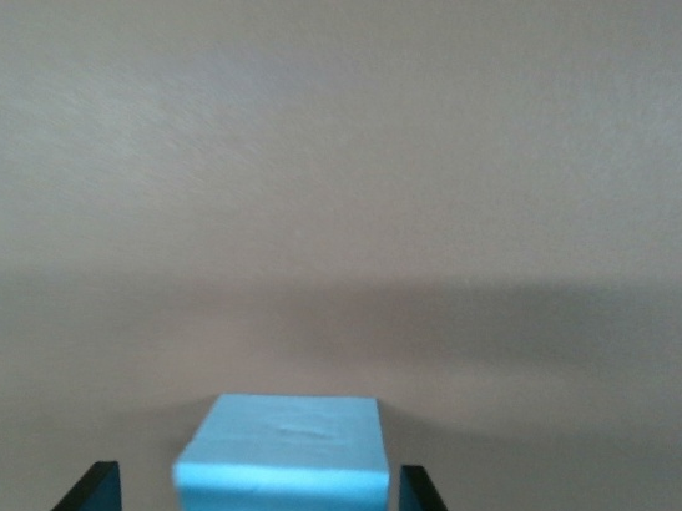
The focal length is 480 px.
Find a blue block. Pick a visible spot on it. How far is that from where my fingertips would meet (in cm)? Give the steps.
Where the fingertips would meet: at (264, 476), depth ≈ 16.4 cm
Blue block: at (283, 476), depth ≈ 13.6 cm
Forward = object depth − fingertip depth = 13.6 − 16.4 = -2.8 cm
Right of the fingertips ≈ 0.7 cm
Down from the fingertips ≈ -1.0 cm
Straight-line distance = √(forward² + right² + down²) = √((-2.8)² + 0.7² + (-1.0)²) = 3.1 cm
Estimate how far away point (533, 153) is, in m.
0.171
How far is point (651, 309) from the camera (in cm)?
17.7
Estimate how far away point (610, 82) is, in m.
0.165
